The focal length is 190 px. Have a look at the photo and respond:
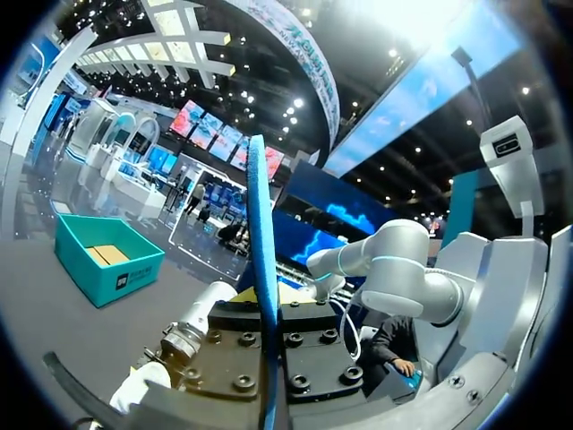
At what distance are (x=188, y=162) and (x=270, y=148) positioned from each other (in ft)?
9.678

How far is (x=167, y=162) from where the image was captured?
5.406m

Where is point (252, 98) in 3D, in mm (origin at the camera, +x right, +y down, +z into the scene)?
(-879, -3614, 5119)

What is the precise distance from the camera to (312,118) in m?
4.864

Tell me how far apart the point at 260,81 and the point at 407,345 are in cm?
588.2

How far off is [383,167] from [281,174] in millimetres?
3480

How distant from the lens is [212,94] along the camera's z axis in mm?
5240

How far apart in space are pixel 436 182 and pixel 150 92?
1106.4 cm

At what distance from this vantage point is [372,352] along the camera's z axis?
2.967ft

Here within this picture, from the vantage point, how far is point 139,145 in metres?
4.070

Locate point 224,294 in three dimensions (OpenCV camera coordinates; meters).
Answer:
(-0.147, 0.210, 0.453)

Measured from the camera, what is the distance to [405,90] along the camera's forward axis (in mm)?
2278

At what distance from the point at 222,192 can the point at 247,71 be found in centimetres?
385.8

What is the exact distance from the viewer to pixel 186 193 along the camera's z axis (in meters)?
5.736

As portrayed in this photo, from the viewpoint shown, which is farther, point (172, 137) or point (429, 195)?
point (172, 137)

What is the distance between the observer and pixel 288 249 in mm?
2277

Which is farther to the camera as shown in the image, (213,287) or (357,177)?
(357,177)

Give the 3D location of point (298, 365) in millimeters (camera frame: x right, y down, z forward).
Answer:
(7, 55, 53)

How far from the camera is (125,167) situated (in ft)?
11.948

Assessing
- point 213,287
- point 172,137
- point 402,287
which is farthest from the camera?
point 172,137

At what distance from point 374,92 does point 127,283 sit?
196.55 inches

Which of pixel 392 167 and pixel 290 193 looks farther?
pixel 392 167

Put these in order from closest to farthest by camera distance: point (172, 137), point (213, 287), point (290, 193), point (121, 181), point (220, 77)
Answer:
point (213, 287) < point (290, 193) < point (121, 181) < point (220, 77) < point (172, 137)
